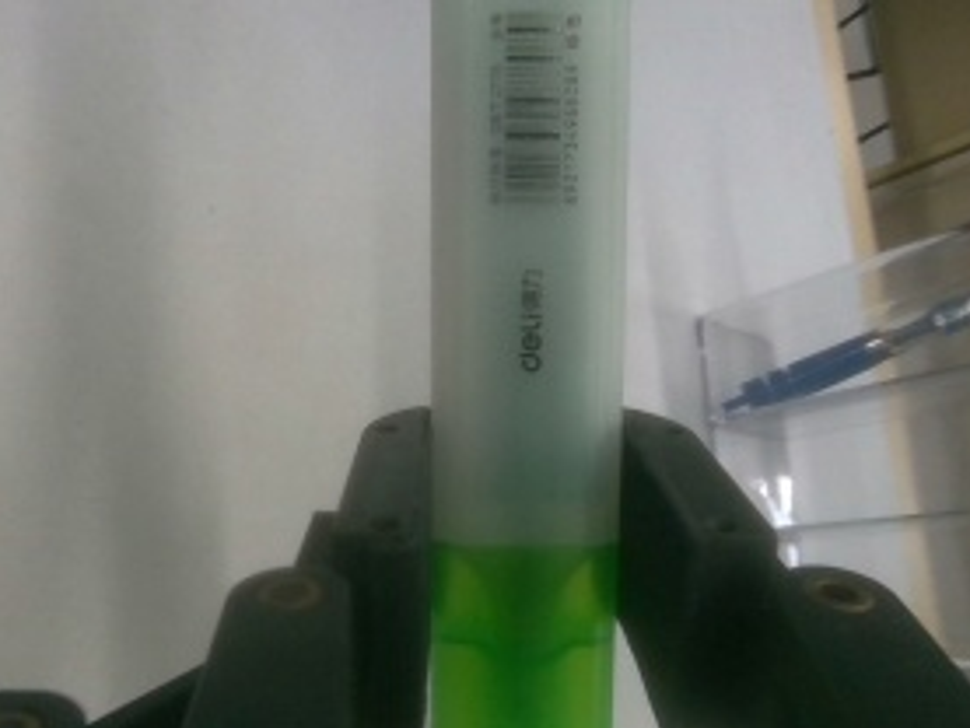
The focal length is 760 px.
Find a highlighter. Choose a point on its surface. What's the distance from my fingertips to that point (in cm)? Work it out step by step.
Where the fingertips would meet: at (514, 464), depth ≈ 11.2 cm
Highlighter: at (530, 54), depth ≈ 7.6 cm
Forward = object depth - fingertip depth = 7.6 - 11.2 = -3.6 cm
Right of the fingertips ≈ -0.1 cm
Down from the fingertips ≈ -4.3 cm
Straight-line distance = √(forward² + right² + down²) = √((-3.6)² + (-0.1)² + (-4.3)²) = 5.6 cm
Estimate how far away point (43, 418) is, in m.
0.137
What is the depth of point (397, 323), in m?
0.194
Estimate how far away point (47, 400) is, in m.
0.138
